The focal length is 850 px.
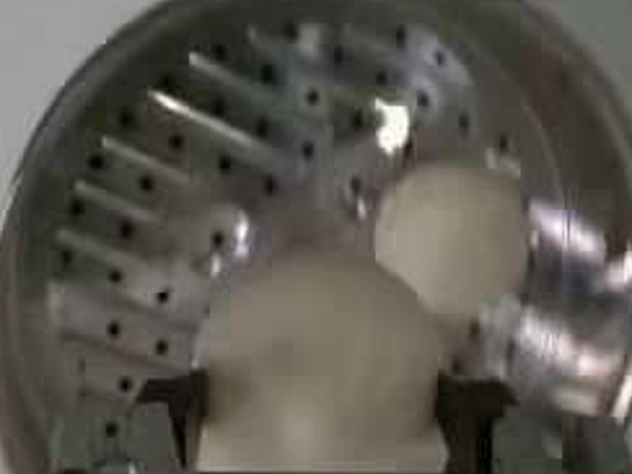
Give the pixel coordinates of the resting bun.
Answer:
[451,234]

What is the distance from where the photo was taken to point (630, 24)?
0.59m

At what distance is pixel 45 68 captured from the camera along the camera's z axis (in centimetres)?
49.5

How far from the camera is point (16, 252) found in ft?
1.16

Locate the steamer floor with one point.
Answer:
(224, 203)

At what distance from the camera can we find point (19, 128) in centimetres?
49.9

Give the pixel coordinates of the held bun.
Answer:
(319, 361)

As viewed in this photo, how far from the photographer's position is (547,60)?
1.218 feet
